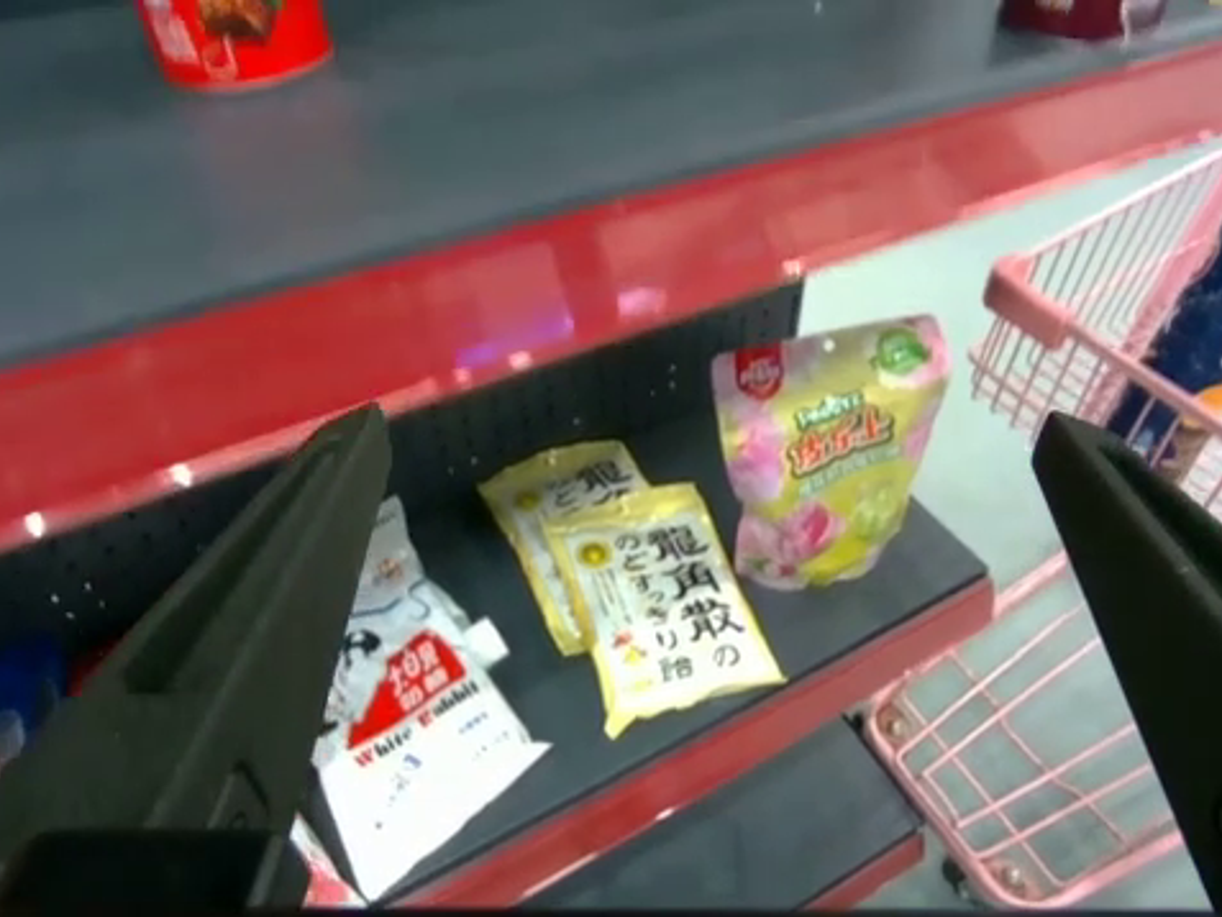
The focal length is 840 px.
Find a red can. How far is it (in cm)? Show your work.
Position in the image: (231, 42)
Edges: (152, 44), (331, 44)
Size in pixels = 331 - 152 = 179 px
True size ≈ 6.5 cm
Depth = focal length × true size / size in pixels = 840 × 6.5 / 179 = 30.5 cm
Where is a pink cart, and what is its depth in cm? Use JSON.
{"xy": [959, 721], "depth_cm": 109.3}
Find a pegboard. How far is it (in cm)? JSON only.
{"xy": [73, 587], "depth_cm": 59.2}
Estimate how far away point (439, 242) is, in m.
0.237
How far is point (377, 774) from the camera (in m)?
0.524
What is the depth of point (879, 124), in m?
0.289
